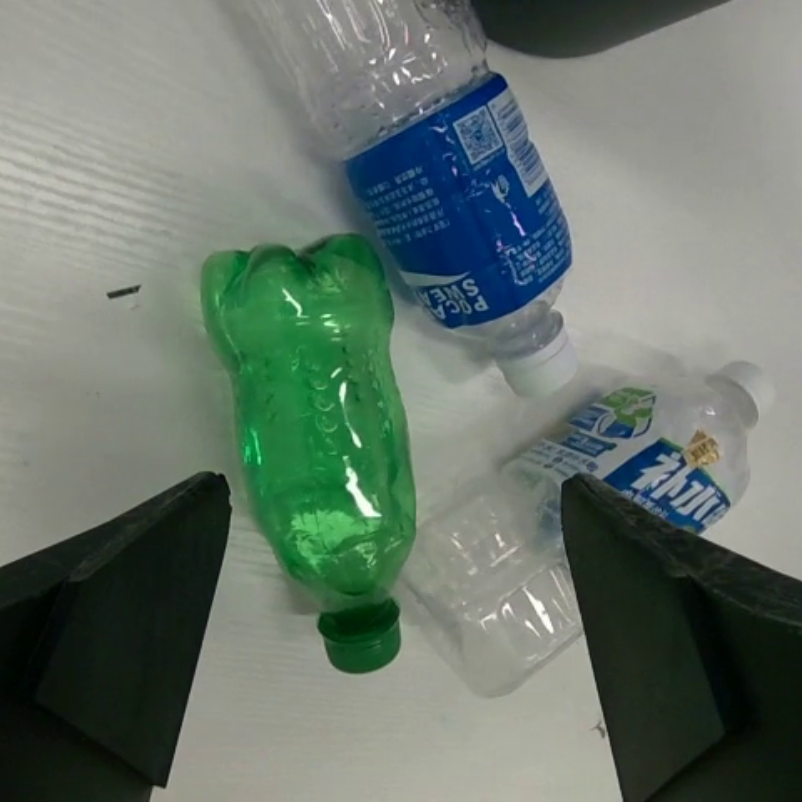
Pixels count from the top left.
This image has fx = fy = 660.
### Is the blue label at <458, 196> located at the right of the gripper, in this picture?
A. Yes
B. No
A

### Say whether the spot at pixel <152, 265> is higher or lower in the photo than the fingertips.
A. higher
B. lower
A

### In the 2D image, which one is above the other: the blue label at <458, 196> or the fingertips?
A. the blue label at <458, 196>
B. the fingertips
A

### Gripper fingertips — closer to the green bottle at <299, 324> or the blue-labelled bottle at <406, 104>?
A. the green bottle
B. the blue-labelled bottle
A

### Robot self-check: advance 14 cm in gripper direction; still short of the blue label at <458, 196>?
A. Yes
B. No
B

